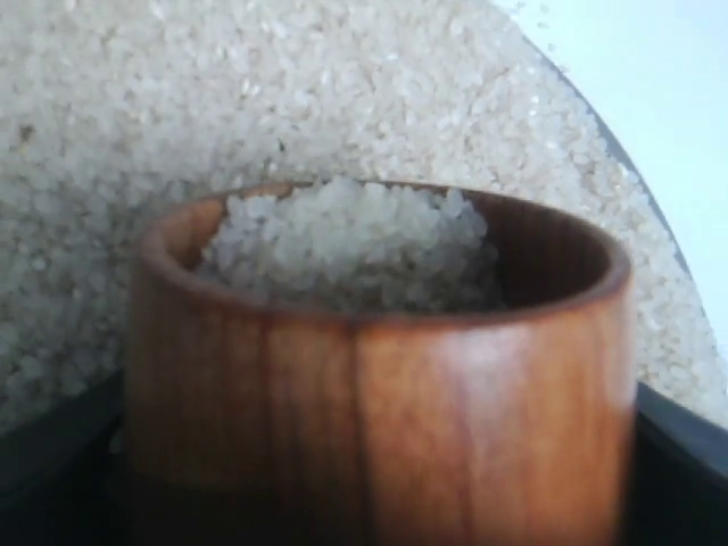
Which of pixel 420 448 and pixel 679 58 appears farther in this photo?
pixel 679 58

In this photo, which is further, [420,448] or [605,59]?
[605,59]

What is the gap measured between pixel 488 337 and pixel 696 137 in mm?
220

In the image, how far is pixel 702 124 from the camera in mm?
239

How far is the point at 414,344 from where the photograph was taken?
61 mm

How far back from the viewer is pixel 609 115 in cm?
22.1

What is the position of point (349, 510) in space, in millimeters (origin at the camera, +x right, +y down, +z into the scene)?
(-1, 29, 64)

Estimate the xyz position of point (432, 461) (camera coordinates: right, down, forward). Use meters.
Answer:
(0.008, 0.024, 0.063)

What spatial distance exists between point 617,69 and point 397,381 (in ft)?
0.715

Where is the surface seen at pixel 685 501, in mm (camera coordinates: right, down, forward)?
(43, 33, 75)

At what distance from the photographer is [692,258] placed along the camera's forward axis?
0.675 ft

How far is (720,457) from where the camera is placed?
7.3cm

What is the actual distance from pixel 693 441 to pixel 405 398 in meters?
0.044

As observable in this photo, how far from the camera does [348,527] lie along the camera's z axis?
0.211 ft

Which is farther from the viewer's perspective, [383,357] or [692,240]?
[692,240]

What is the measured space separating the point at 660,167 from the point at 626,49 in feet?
0.188

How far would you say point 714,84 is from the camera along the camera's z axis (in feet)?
0.833

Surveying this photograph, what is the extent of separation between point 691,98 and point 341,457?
0.809 feet

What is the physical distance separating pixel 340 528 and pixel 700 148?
0.758ft

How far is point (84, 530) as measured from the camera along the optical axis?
0.265 feet

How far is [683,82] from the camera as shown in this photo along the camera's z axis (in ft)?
0.806
